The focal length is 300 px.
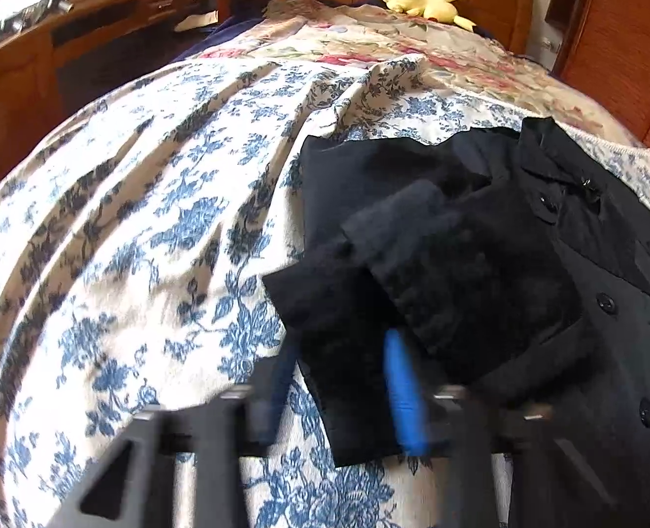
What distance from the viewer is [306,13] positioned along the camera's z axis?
0.961 m

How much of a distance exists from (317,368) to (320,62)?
0.592 meters

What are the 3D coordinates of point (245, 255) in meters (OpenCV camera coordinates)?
(-0.049, -0.005, 0.183)

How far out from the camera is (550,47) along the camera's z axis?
3.744ft

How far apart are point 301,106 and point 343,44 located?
0.545m

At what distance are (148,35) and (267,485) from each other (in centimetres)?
153.9

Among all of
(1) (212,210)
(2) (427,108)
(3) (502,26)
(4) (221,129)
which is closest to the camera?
(1) (212,210)

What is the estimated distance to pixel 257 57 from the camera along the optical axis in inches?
20.64

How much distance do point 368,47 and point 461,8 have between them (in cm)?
111.2

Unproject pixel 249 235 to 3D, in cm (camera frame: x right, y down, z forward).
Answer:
(-4.9, -1.8, 19.2)

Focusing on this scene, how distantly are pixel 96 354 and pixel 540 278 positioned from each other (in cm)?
23.7

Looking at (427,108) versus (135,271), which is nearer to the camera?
(135,271)

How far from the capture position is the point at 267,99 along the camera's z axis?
0.345 meters

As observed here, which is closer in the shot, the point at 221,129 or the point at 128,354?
the point at 128,354

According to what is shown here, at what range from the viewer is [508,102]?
1.663ft

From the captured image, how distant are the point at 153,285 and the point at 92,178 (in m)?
0.169

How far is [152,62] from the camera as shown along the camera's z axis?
78.1 cm

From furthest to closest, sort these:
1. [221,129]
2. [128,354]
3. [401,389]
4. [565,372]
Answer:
1. [221,129]
2. [128,354]
3. [565,372]
4. [401,389]

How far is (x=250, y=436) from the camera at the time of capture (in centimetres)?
6.4

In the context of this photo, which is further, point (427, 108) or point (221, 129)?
point (427, 108)

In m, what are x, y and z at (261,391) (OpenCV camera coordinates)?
(-0.018, 0.035, 0.077)

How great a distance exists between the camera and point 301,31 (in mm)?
751

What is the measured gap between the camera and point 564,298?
0.116m
